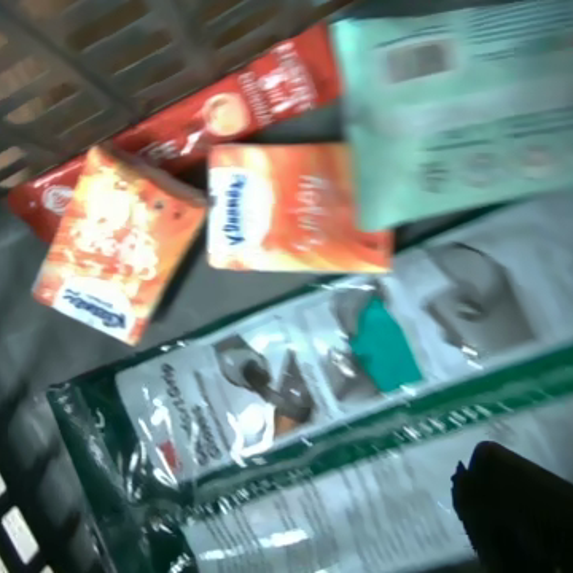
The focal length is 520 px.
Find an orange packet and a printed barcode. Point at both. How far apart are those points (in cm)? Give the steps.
Orange packet: pixel (280, 217), depth ≈ 21.2 cm
Printed barcode: pixel (419, 61), depth ≈ 20.1 cm
Gap in the image plane ≈ 8.0 cm
Depth gap = 21.2 − 20.1 = 1.1 cm
Total distance = √(gap in the image plane² + depth gap²) = √(8.0² + 1.1²) = 8.1 cm
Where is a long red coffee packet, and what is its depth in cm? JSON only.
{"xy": [284, 85], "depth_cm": 21.7}
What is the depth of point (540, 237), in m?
0.209
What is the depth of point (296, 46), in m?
0.212
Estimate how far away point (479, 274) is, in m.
0.214
